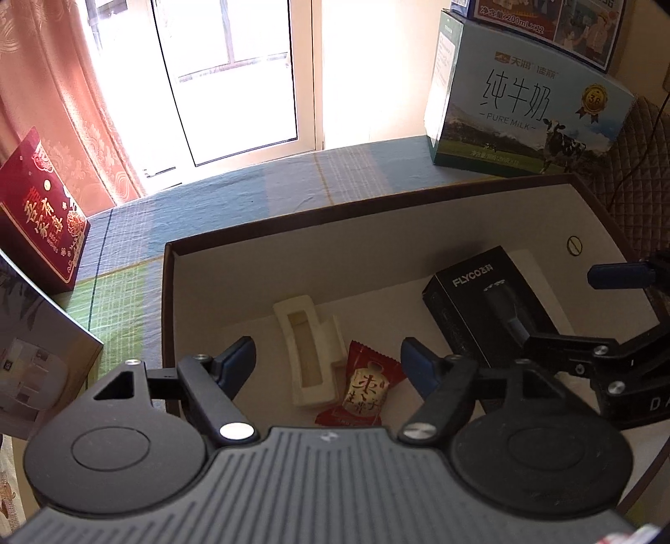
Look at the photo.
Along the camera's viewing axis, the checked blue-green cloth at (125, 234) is 32.3 centimeters out.
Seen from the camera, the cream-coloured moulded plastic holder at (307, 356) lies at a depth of 22.1 centimeters.
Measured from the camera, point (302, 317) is 23.8 centimeters away.
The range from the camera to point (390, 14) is 54.8 centimeters.
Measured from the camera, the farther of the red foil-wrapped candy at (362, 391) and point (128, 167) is point (128, 167).
